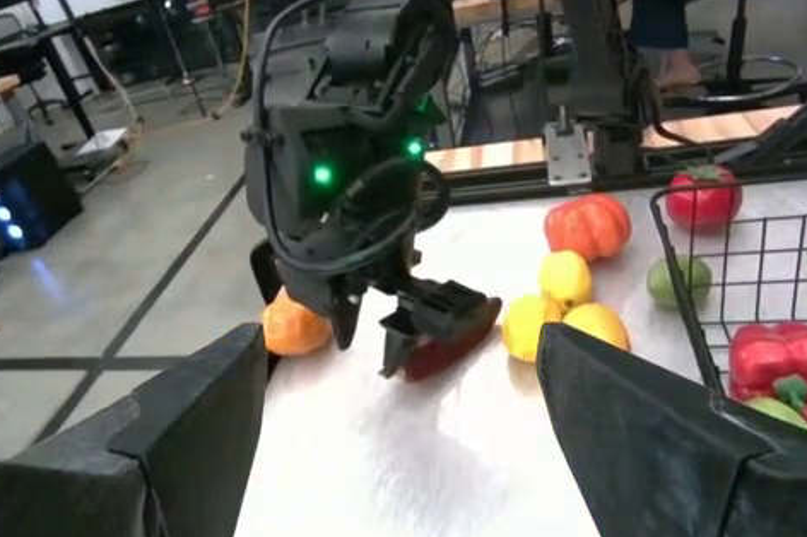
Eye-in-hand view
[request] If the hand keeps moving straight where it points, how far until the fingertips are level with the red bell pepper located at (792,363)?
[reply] That'd be 21.7 centimetres.
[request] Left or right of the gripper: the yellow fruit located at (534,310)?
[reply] I'd say right.
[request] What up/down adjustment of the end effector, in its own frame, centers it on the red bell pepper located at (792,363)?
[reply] Move the gripper 13.3 centimetres down.
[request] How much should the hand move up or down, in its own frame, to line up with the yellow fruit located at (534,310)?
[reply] Move 15.4 centimetres down.
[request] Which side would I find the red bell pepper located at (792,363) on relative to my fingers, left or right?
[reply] Right, judging by the image.
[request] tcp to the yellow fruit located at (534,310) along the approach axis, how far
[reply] Close to 34.0 centimetres.
